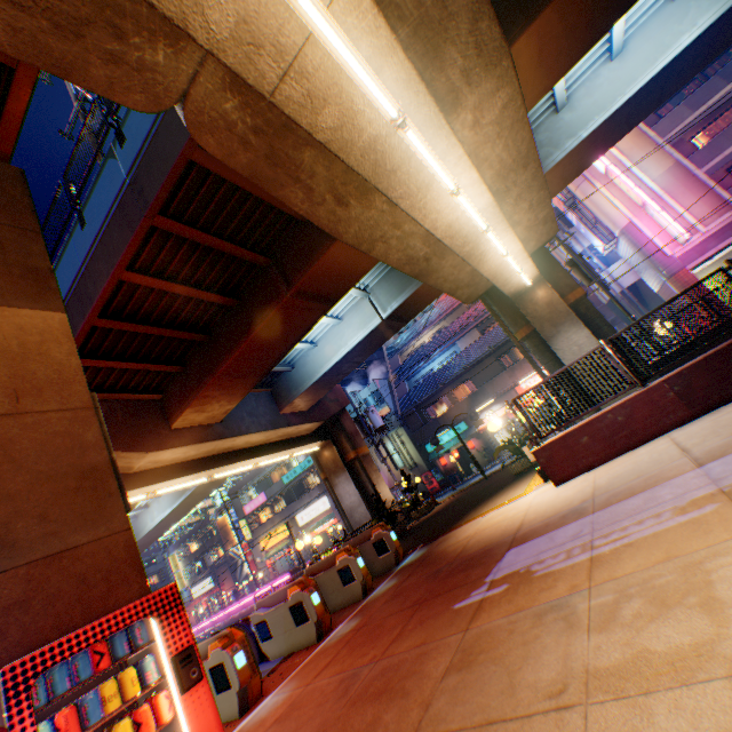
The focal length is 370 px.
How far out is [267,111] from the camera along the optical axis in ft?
18.7

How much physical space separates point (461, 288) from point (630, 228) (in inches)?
756

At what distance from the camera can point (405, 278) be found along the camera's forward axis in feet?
47.2

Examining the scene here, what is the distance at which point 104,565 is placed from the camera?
3.58 m

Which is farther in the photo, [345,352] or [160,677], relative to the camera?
[345,352]

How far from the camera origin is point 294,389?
57.3 feet

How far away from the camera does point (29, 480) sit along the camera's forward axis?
3557 millimetres

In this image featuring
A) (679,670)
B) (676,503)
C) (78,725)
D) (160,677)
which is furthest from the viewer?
(676,503)

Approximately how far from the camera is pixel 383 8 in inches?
205

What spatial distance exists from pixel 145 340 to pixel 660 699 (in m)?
13.0

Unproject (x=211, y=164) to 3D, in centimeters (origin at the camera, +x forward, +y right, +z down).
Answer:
(761, -322, -419)

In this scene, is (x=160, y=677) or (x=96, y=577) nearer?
(x=160, y=677)

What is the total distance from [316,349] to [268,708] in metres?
12.7

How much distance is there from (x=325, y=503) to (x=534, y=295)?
31.7 metres

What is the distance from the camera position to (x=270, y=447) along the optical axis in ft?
59.2

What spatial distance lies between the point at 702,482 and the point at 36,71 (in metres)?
10.5

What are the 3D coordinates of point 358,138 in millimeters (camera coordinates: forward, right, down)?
(5379, -109, -3337)

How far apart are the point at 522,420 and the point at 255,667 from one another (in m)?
7.94

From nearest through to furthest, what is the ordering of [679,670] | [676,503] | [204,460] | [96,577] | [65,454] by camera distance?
1. [679,670]
2. [96,577]
3. [65,454]
4. [676,503]
5. [204,460]

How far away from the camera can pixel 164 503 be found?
23344 millimetres

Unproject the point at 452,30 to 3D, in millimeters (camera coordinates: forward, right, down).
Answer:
(5680, 1340, -5209)

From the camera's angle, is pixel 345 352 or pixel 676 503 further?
pixel 345 352

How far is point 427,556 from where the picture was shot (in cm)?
929
